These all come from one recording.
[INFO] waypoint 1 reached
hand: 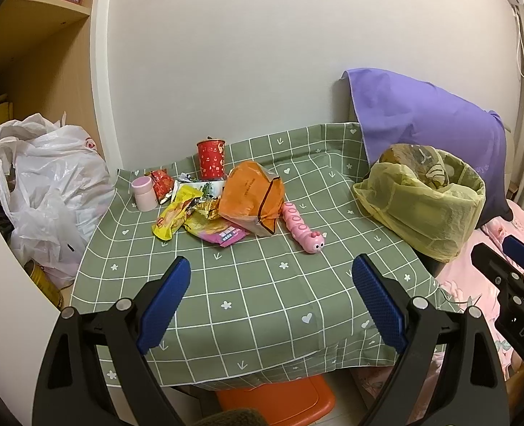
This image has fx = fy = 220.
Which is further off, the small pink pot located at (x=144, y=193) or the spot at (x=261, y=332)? the small pink pot located at (x=144, y=193)
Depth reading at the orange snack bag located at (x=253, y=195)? 39.2 cm
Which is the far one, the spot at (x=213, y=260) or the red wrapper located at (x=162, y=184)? the red wrapper located at (x=162, y=184)
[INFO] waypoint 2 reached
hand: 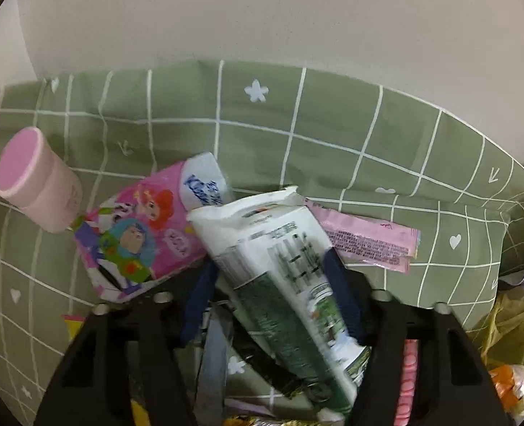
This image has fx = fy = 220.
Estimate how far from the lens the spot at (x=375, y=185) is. 13.9 cm
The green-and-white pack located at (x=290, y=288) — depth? 10.2 cm
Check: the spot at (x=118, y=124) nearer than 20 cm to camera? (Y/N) Y
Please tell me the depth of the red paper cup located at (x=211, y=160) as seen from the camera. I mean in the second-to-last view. 45.9 cm
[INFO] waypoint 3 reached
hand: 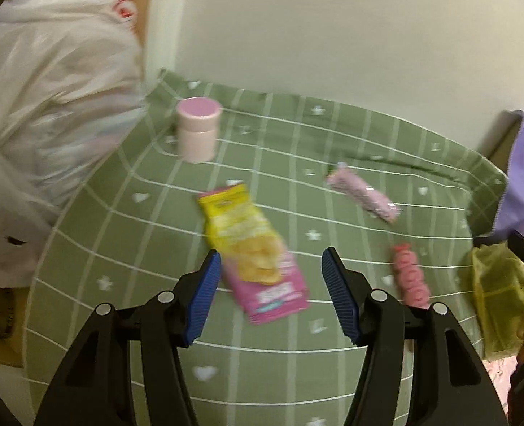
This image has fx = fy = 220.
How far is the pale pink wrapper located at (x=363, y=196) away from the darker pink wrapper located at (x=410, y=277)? 12.7 cm
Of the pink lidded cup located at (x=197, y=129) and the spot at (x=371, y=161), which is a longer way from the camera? the spot at (x=371, y=161)
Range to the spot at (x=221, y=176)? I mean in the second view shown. 14.3 cm
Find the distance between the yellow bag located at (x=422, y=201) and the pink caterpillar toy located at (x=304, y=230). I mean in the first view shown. 21.7 cm
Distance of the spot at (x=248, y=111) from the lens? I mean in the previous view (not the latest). 12.6 cm
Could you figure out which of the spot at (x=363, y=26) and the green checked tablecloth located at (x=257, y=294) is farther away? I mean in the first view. the spot at (x=363, y=26)
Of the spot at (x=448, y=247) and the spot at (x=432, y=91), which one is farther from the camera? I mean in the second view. the spot at (x=448, y=247)
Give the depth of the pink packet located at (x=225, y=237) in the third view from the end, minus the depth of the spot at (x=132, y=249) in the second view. 24.1 cm
